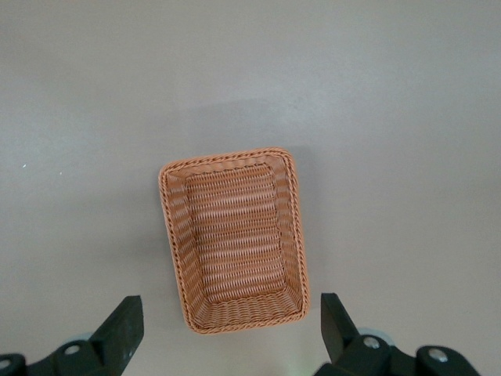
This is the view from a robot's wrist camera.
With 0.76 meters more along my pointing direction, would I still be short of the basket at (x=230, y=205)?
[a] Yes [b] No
b
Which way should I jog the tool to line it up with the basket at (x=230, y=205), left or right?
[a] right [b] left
b
